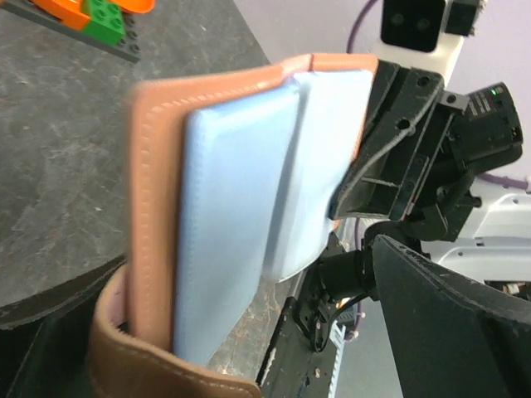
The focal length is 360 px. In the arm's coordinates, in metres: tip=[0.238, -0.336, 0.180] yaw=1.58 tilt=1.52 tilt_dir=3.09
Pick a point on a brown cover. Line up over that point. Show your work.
Brown cover: pixel (136, 369)
Where the gripper would land: (268, 244)
Gap right in the image: about -0.061 m
Gap up in the image: about -0.058 m
Image right, in the arm's axes = (cos(yaw), sin(yaw)) = (cos(1.58), sin(1.58)) = (-0.009, 1.000)
Image up, in the arm's axes = (-sin(yaw), cos(yaw)) = (-1.000, -0.009)
Move = gap right * image right + gap up * image up = -0.061 * (-0.009, 1.000) + (-0.058) * (-1.000, -0.009) = (0.059, -0.060) m
New position = tip + move = (0.238, -0.336) + (0.059, -0.060) = (0.297, -0.396) m
Distance to move = sqrt(0.059^2 + (-0.060)^2) = 0.084 m
Already lined up (within 0.02 m)? 0.084 >= 0.02, so no
